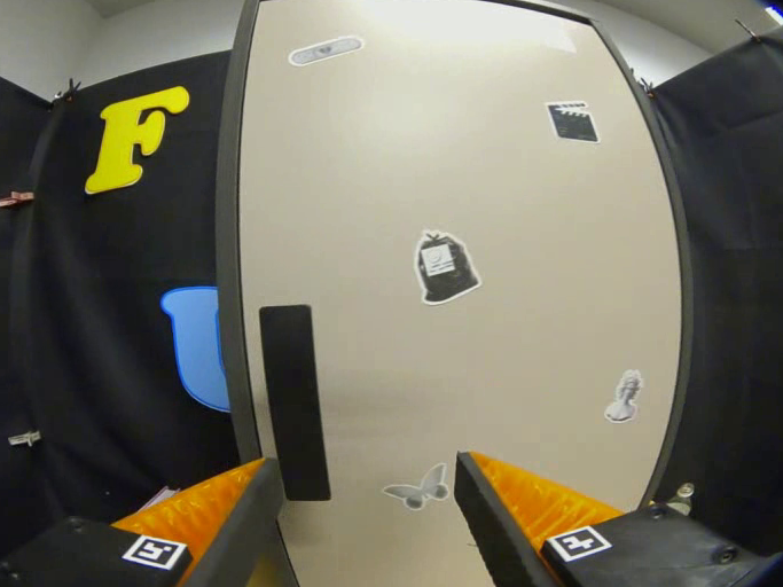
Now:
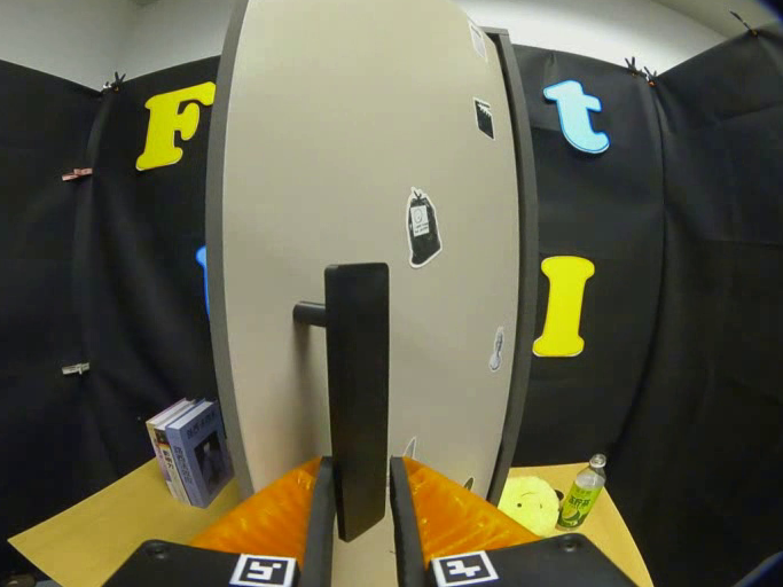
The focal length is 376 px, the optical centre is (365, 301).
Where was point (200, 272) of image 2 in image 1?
[165, 321]
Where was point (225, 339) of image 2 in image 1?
moved
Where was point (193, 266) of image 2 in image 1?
[156, 314]
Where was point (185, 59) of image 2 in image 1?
[150, 63]
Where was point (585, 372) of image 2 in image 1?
hidden
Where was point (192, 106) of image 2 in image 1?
[156, 114]
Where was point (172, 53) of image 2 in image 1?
[137, 59]
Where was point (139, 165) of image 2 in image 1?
[89, 188]
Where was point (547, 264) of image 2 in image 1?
hidden
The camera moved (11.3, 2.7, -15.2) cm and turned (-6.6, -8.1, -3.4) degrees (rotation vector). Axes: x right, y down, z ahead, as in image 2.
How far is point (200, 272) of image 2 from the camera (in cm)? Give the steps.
Same point in image 1: (165, 321)
Lens distortion: too large to triangulate
Estimated depth ≈ 87.6 cm
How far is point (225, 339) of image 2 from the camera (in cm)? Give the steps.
Same point in image 1: it moved, so can't triangulate
Estimated depth ≈ 12.3 cm
